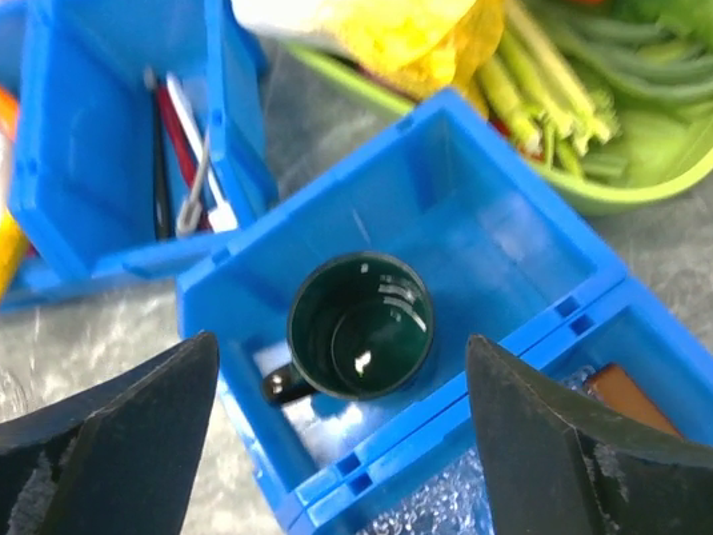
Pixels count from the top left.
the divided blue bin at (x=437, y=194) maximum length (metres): 0.238
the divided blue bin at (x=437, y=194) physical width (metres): 0.148
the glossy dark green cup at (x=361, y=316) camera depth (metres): 0.382
